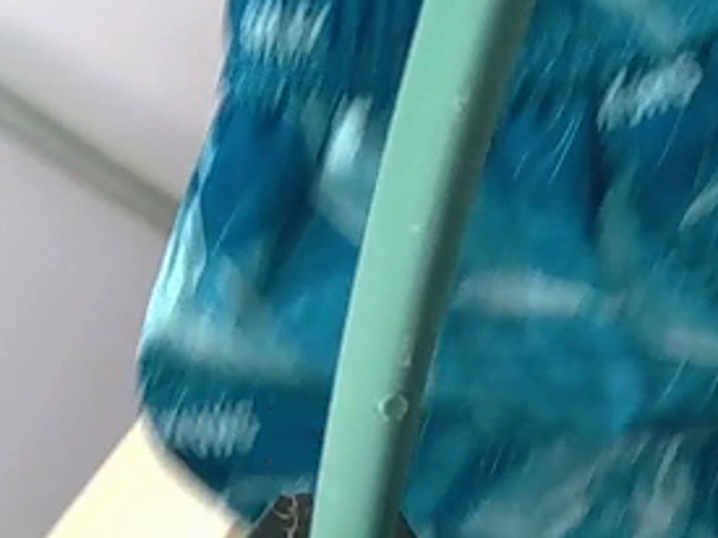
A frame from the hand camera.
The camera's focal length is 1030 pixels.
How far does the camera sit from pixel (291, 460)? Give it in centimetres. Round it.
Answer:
That's 24 centimetres.
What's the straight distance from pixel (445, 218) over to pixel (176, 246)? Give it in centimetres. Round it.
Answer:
approx 15 centimetres
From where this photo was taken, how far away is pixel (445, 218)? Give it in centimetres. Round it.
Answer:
About 8 centimetres from the camera.
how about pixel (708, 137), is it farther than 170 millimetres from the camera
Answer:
yes
